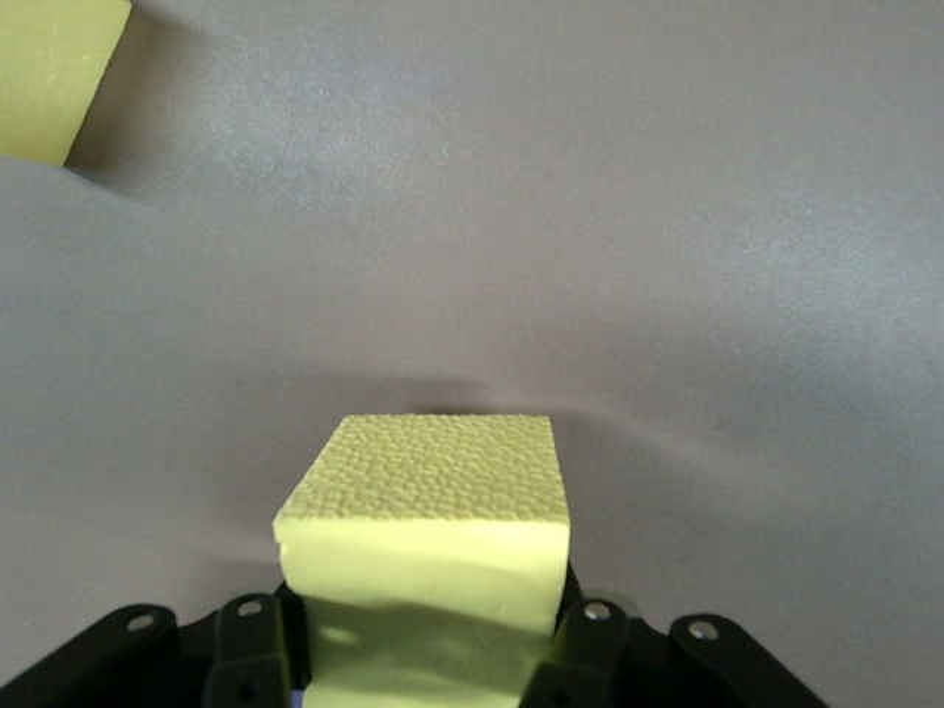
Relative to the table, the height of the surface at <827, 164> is 0 mm.
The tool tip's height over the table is 54 mm.
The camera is 201 mm above the table.
